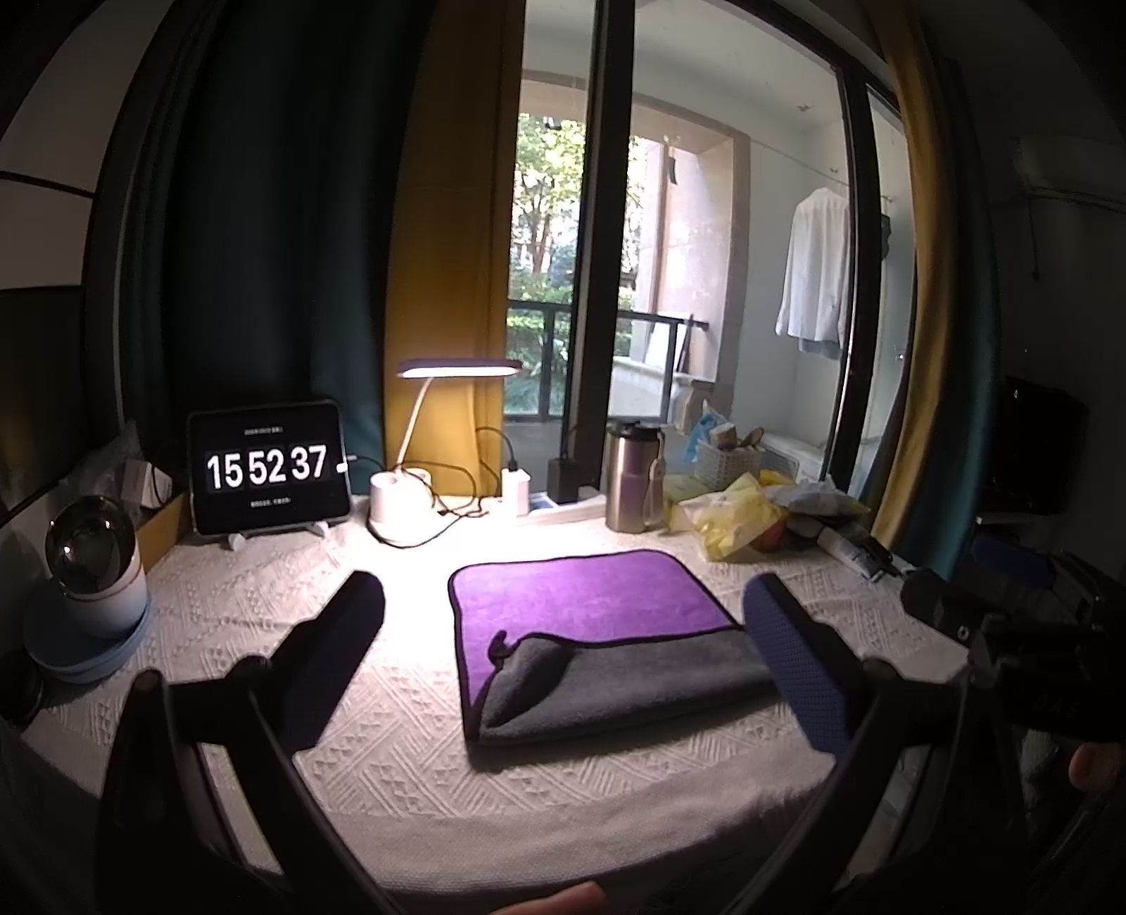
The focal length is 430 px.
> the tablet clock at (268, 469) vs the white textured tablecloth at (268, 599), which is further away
The tablet clock.
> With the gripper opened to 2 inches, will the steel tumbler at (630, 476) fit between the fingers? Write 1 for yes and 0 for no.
0
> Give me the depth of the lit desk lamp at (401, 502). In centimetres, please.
Approx. 57.8 centimetres.
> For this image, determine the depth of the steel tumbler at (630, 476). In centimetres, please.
Approx. 61.1 centimetres.
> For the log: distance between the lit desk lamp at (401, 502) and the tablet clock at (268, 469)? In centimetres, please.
Approx. 20.6 centimetres.
